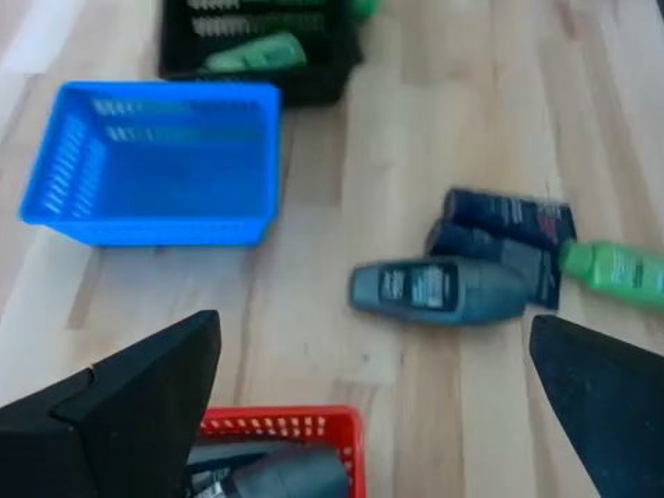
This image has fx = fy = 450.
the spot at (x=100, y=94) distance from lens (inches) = 12.6
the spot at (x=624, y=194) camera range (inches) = 14.8
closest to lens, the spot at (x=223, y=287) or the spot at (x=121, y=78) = spot at (x=223, y=287)
